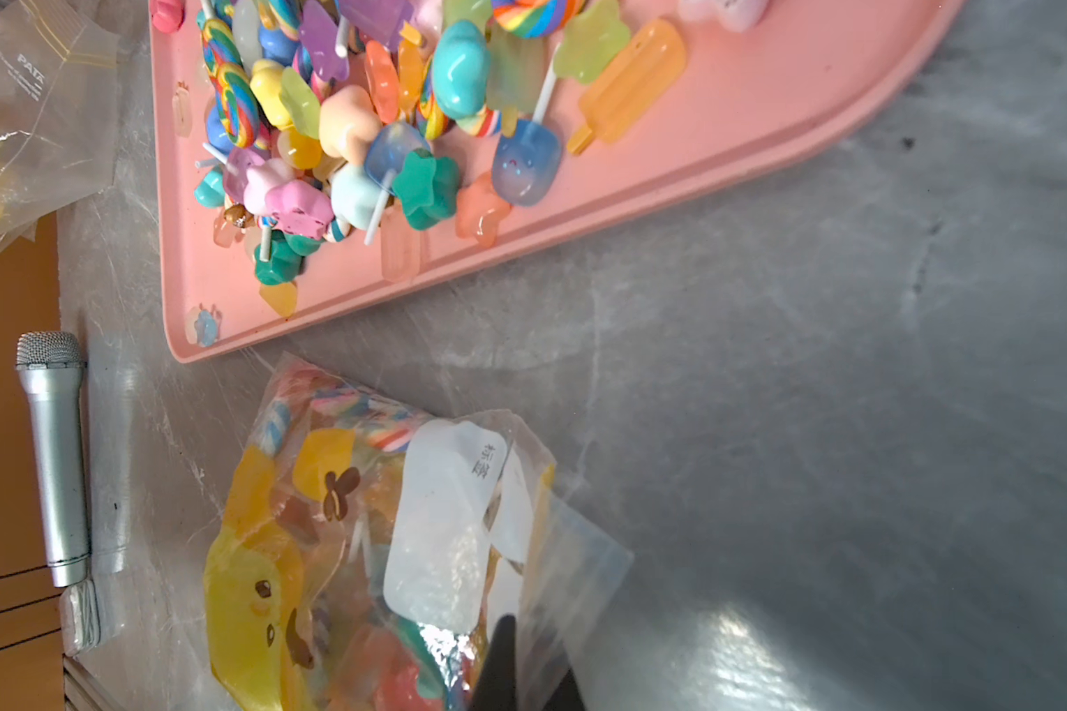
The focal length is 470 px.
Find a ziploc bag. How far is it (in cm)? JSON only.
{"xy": [393, 535], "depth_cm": 14.2}
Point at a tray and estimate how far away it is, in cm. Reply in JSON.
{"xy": [854, 26], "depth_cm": 9.4}
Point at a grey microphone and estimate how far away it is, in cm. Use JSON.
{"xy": [49, 361], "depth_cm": 44.7}
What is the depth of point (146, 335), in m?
0.366
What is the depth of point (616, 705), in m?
0.132
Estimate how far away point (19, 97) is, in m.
0.332
